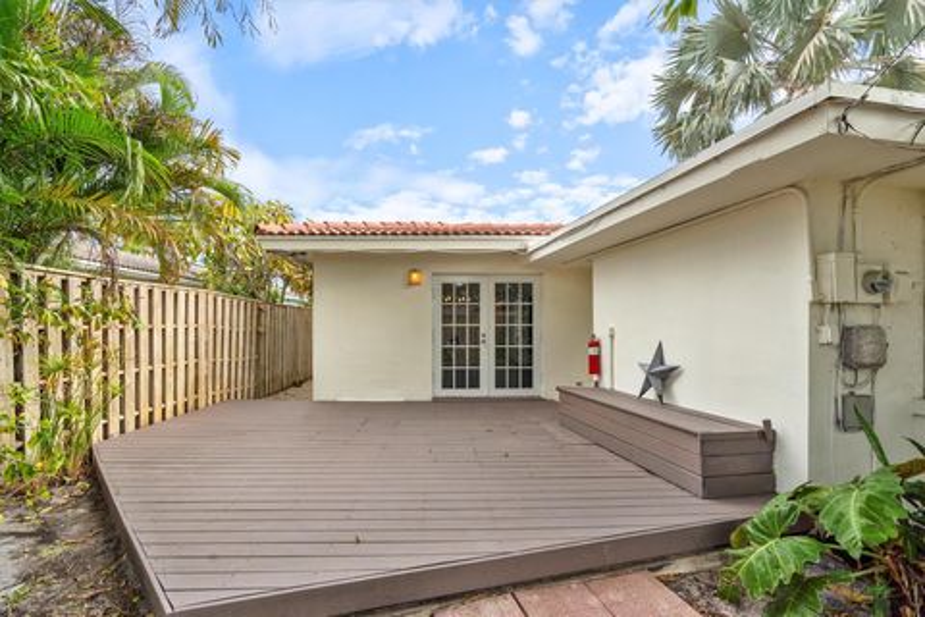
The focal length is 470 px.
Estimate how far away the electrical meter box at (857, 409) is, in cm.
317.8
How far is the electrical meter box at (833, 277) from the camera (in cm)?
308.8
